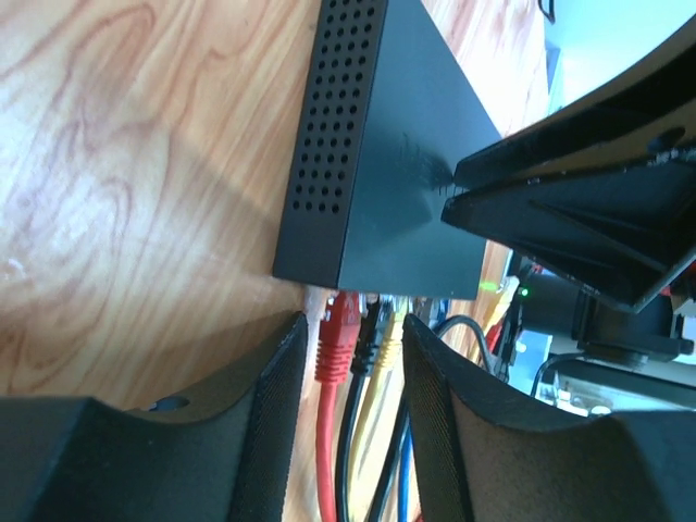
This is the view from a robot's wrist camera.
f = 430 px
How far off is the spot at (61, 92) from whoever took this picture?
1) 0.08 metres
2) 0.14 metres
1
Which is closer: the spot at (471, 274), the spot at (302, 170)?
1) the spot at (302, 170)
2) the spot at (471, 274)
1
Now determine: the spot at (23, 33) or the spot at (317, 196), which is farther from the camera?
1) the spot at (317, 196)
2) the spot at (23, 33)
1
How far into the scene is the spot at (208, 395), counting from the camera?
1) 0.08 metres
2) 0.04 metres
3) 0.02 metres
1
